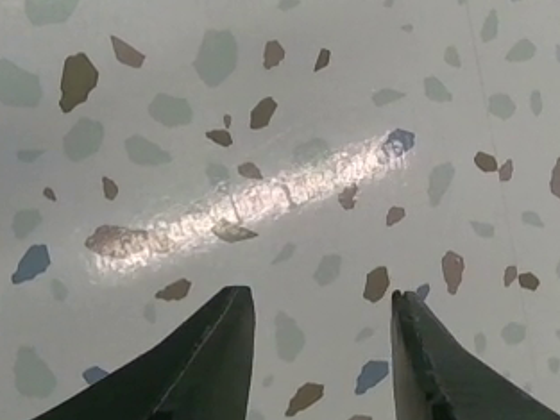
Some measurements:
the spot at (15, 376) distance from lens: 25.8 cm
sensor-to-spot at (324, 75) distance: 27.6 cm
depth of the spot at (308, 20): 26.9 cm
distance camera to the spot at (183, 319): 27.5 cm
